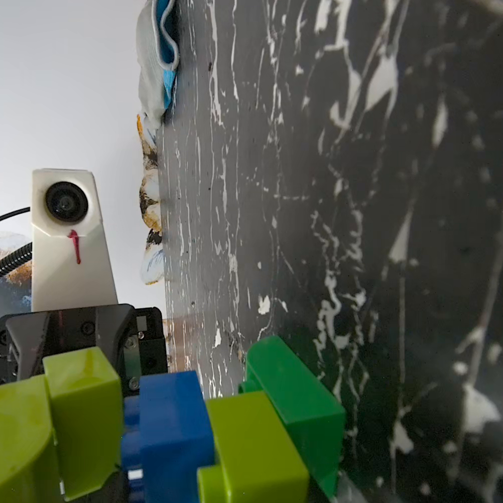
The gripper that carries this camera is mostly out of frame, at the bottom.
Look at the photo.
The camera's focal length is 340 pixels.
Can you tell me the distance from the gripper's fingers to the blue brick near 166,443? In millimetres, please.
27
